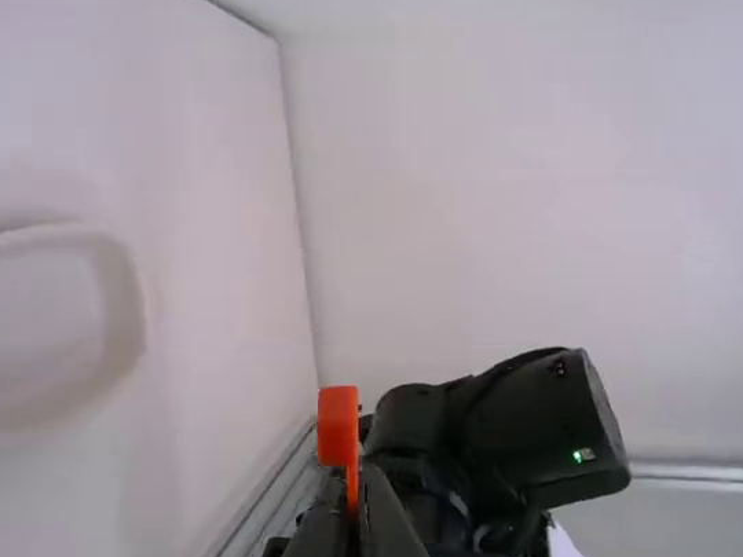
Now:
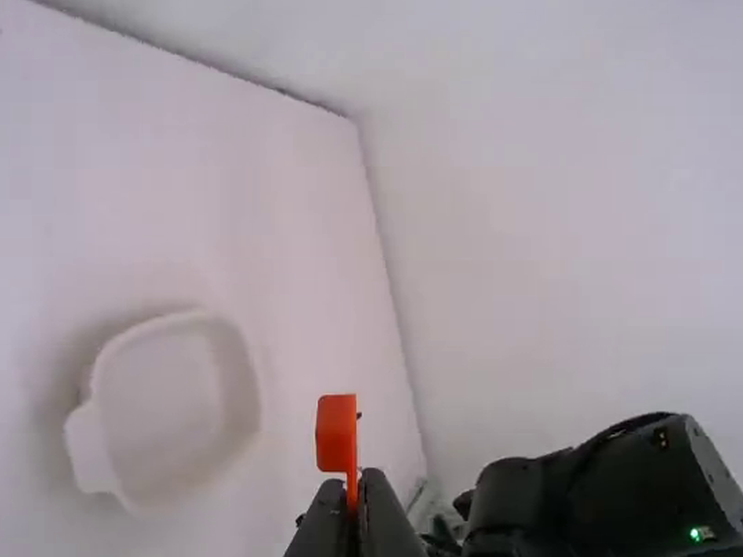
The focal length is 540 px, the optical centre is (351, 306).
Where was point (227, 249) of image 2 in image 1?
[118, 161]
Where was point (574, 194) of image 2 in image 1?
[488, 150]
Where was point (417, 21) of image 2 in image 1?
out of view
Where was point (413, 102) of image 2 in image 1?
[340, 30]
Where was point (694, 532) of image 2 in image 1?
moved
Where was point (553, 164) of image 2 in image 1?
[472, 117]
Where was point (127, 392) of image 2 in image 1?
out of view
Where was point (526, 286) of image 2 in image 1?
[431, 237]
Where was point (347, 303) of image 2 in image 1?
[250, 235]
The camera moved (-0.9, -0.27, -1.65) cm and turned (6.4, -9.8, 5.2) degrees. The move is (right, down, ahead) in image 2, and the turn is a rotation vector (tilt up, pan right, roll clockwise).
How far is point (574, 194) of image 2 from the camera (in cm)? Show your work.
Match in image 1: (488, 150)
Lens distortion: small
Without the rotation = (488, 150) rotated by (-6.4, 9.8, -5.2) degrees = (574, 190)
Parallax in y = 190 - 194 = -4 px, too small to triangulate
Depth by eye ≈ 86.9 cm
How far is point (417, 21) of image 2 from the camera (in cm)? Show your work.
Match in image 1: out of view, so can't triangulate
Depth by eye ≈ 64.2 cm
